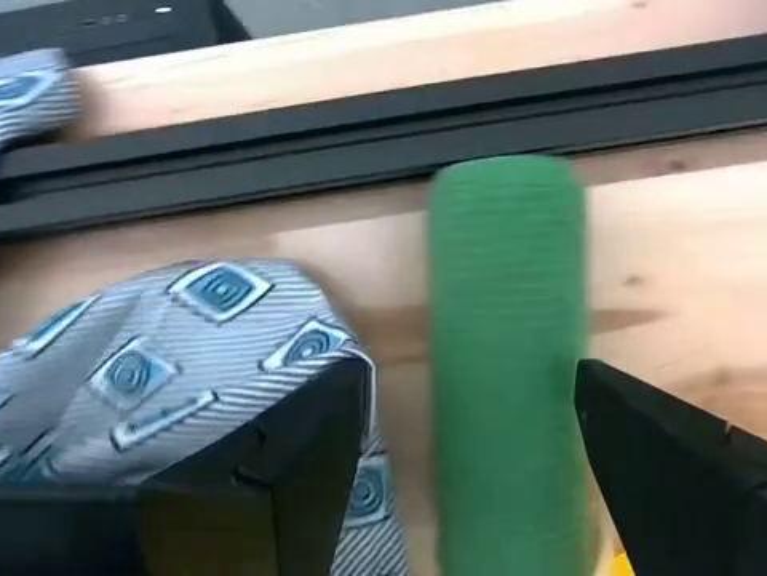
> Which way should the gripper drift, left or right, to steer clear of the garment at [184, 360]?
right
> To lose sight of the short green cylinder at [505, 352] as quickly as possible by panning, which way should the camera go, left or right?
left
